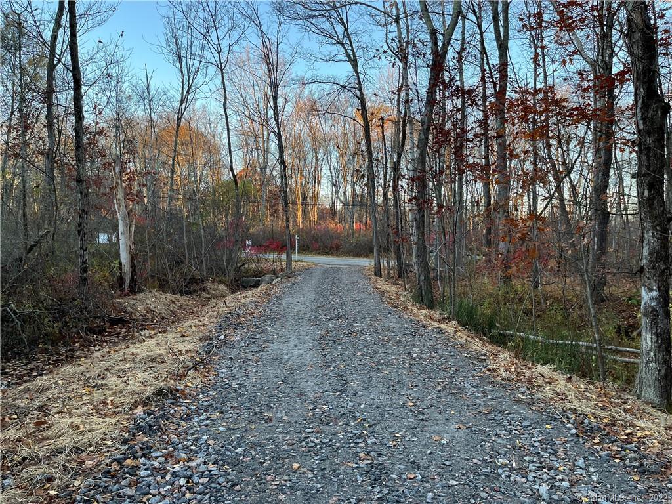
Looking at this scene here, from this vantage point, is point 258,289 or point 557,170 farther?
point 258,289

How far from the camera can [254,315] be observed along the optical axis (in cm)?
862

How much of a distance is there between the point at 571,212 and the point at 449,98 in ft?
10.5

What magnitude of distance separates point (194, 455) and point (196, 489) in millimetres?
469

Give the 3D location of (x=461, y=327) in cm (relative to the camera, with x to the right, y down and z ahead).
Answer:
(229, 137, 750)

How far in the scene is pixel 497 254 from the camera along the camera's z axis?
9523 mm

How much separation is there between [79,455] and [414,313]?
6.81 meters

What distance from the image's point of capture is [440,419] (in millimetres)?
3713

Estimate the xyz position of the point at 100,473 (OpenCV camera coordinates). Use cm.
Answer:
(-158, 148, 275)

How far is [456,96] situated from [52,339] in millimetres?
8538

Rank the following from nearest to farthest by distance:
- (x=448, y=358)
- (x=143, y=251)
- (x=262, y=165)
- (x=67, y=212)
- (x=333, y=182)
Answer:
(x=448, y=358) < (x=67, y=212) < (x=143, y=251) < (x=262, y=165) < (x=333, y=182)

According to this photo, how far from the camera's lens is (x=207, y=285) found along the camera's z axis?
1373cm

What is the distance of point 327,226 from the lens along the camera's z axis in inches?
1300

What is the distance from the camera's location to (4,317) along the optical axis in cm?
668

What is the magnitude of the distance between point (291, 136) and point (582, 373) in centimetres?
3041

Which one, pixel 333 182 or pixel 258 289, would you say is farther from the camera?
pixel 333 182

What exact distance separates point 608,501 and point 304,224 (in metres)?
32.6

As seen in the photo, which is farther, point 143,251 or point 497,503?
point 143,251

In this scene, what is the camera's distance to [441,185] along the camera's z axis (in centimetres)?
952

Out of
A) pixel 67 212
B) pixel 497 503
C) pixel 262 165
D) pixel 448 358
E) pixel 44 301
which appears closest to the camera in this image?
pixel 497 503

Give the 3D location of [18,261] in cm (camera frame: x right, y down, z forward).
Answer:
(-566, 17, 733)

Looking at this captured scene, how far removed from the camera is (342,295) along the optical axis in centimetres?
1125

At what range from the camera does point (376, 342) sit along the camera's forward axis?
646cm
